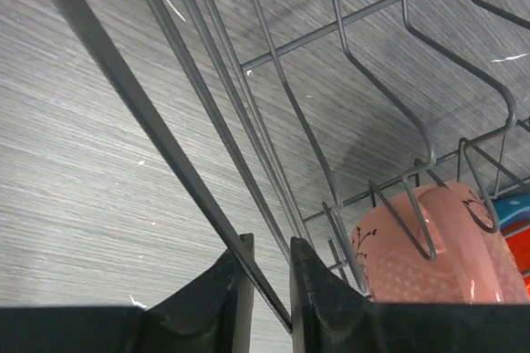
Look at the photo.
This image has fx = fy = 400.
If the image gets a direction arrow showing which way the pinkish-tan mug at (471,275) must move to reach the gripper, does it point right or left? left
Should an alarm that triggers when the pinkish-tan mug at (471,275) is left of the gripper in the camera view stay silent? yes
